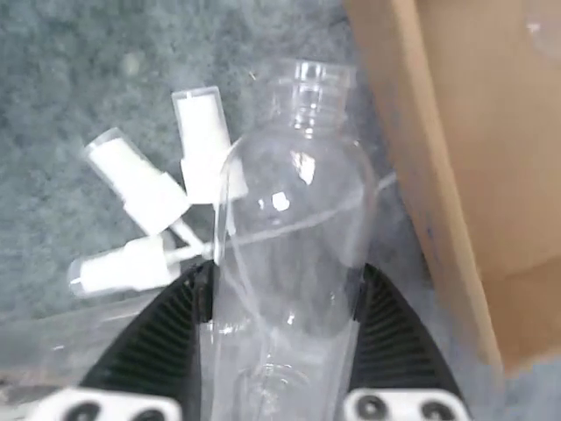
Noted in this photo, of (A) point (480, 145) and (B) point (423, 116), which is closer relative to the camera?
(B) point (423, 116)

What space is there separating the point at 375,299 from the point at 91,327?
142mm

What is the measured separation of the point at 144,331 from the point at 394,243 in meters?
0.12

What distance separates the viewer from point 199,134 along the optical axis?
5.97 inches

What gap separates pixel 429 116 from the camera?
0.11m

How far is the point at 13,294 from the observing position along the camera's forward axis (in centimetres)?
17.8

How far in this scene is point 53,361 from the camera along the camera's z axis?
0.19 metres

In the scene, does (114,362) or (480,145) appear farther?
(480,145)

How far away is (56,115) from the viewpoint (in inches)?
6.02

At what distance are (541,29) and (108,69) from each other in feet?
0.55

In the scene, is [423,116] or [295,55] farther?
[295,55]

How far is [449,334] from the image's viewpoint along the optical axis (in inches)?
7.86

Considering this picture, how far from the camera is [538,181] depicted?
0.578ft

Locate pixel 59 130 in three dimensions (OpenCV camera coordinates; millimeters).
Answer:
(-90, -32, 155)

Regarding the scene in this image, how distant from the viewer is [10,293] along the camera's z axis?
17.8 cm

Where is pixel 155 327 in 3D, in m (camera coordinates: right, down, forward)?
(-0.033, 0.029, 0.099)

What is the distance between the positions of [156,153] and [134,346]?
0.295ft

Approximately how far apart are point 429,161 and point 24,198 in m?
0.16

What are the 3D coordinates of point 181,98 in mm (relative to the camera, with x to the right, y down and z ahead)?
(-42, -44, 154)

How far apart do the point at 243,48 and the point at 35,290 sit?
140mm

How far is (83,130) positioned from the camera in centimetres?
15.5
